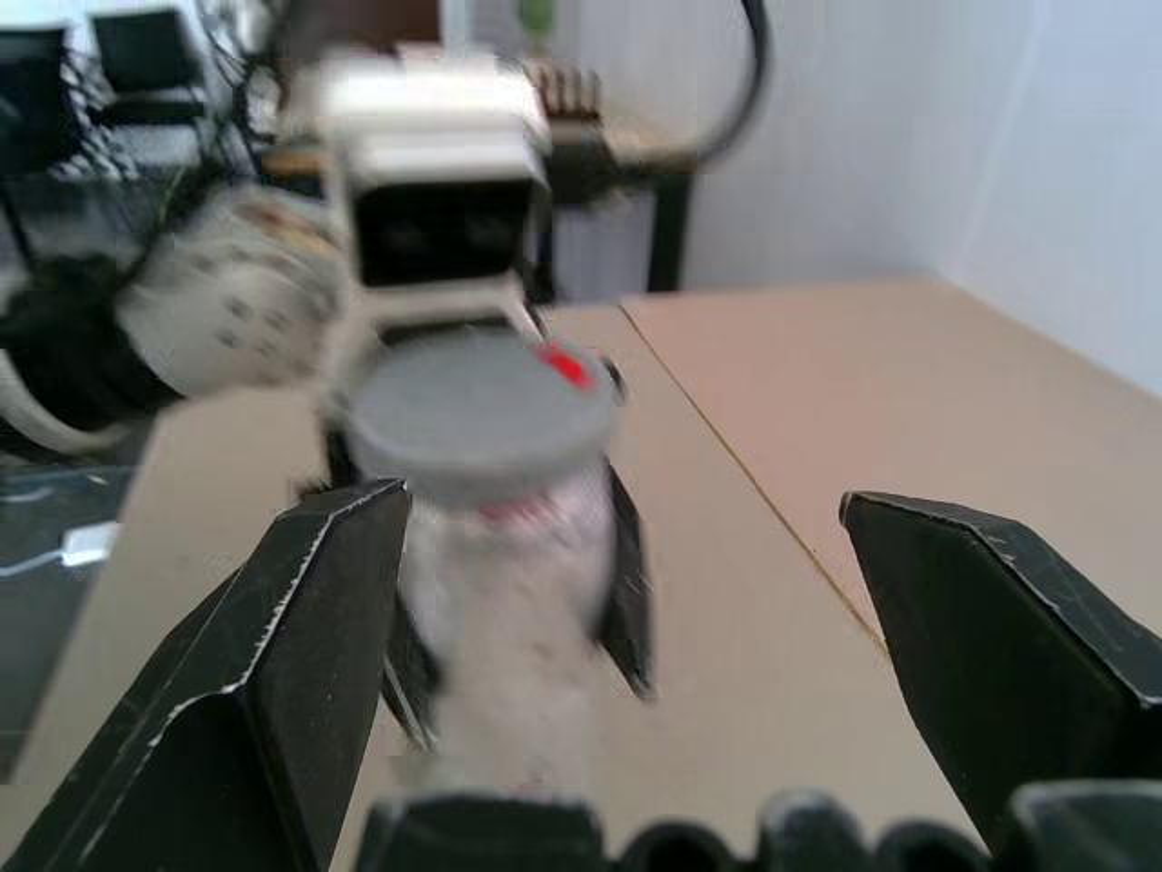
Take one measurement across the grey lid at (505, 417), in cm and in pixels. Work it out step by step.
Actual size: about 4.6 cm
Opposite edges: (351, 417), (612, 417)
Size in pixels = 612 - 351 = 261 px
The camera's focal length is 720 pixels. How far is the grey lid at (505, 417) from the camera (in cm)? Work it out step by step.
Depth = focal length * actual size / size in pixels = 720 * 4.6 / 261 = 12.7 cm
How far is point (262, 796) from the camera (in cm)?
6.2
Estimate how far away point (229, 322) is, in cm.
22.5
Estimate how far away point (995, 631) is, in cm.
7.1
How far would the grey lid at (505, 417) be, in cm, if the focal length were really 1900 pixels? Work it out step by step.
Depth = focal length * actual size / size in pixels = 1900 * 4.6 / 261 = 33.5 cm
